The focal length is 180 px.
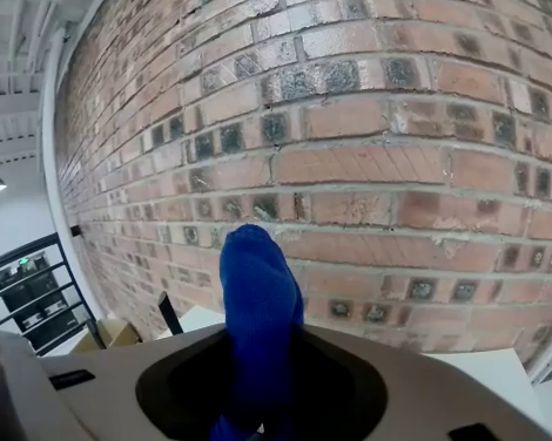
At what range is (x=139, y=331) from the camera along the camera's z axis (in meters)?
0.893

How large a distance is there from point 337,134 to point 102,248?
1.205 meters

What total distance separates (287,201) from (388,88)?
21.8cm

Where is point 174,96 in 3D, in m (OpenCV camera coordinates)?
(-0.216, -0.275, 0.312)

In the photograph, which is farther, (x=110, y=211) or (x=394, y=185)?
(x=110, y=211)

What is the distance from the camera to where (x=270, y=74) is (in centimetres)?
23.7

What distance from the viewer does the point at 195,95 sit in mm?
294

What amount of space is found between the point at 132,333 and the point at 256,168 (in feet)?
4.617

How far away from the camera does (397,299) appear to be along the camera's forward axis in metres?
0.246

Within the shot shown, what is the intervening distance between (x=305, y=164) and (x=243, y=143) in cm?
11.2

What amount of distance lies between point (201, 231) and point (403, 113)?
41.3cm

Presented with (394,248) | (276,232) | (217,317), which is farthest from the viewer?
(217,317)

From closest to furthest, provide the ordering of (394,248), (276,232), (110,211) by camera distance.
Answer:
(394,248)
(276,232)
(110,211)

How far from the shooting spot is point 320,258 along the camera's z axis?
28.2cm

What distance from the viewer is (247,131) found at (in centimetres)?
27.6

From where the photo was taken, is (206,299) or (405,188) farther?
(206,299)

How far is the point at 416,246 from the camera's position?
0.723 feet

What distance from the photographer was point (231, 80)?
0.261 meters

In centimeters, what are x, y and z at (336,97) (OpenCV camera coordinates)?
(8.4, -17.0, 21.6)

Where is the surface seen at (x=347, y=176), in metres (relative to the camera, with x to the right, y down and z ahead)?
(0.099, -0.062, 0.238)

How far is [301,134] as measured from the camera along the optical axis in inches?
9.71

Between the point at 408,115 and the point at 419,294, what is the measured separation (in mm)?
267

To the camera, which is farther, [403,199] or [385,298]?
[385,298]
